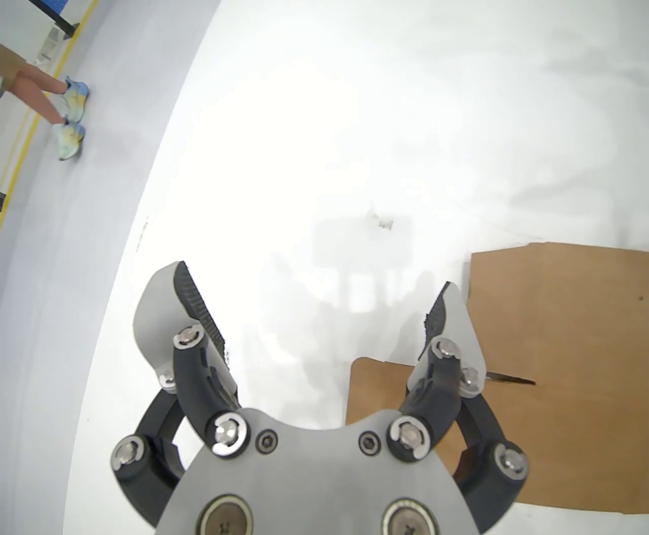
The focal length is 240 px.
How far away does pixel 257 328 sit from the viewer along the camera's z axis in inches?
7.34

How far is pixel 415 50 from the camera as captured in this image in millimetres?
173

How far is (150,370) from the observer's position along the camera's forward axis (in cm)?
20.8

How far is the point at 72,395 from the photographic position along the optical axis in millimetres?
1140

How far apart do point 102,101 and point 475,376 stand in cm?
209.3

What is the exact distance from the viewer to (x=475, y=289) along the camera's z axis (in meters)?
0.144

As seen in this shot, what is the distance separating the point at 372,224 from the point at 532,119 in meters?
0.126

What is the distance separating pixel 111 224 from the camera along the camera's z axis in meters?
1.171

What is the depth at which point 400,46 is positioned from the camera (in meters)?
0.177

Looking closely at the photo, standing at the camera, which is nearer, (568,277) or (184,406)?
(184,406)

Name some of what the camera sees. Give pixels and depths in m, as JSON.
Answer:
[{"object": "carton", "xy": [552, 380], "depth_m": 0.123}]

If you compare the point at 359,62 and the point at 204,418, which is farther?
the point at 359,62

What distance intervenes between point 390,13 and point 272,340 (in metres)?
0.277

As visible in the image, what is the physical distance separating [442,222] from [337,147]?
0.311 feet

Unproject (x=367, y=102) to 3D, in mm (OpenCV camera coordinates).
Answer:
(39, -131, 180)

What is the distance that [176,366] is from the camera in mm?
68

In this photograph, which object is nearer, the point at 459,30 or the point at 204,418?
the point at 204,418

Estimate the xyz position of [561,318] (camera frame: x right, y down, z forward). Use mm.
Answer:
(134, 24, 124)
